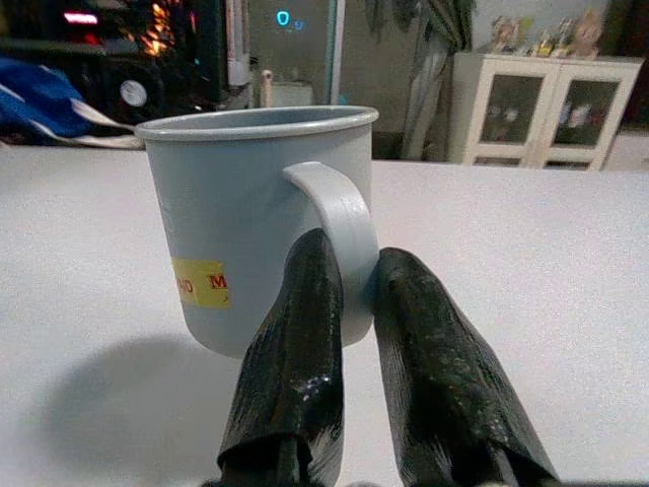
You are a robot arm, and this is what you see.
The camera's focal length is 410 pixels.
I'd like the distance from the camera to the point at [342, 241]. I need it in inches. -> 3.6 inches
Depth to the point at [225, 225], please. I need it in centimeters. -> 12.7 centimeters
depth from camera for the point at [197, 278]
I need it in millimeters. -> 144 millimeters
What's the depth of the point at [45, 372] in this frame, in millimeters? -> 199 millimeters
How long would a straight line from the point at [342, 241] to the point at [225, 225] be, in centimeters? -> 5.0 centimeters
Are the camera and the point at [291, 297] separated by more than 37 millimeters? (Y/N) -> Y
